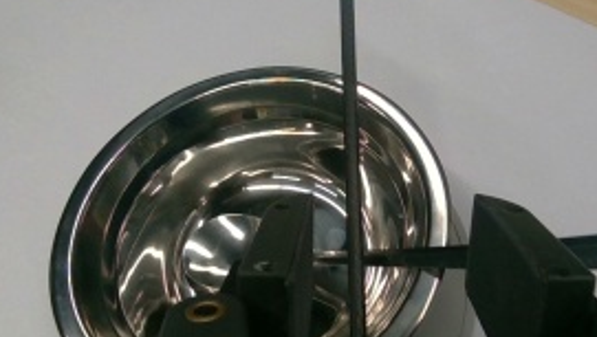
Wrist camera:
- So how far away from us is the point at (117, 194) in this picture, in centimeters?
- 19.2 cm
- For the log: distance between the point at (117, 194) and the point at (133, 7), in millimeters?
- 185 mm
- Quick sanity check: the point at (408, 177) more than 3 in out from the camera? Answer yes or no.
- yes
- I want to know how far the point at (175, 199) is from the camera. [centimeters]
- 20.7 cm
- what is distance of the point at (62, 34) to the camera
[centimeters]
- 32.7 cm
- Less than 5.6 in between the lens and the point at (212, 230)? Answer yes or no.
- no
